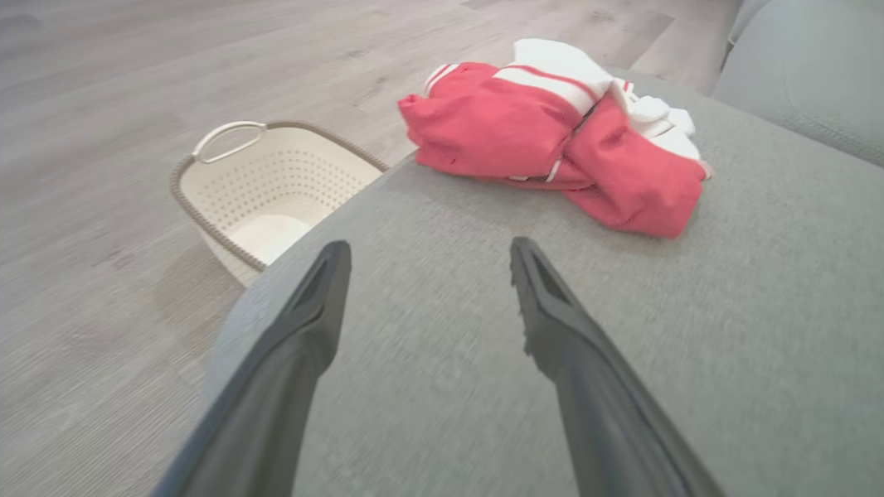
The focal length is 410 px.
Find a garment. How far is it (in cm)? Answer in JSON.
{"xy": [518, 125], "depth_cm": 22.5}
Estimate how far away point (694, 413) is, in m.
0.16
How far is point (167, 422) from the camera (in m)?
0.45
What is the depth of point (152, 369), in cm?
49.1
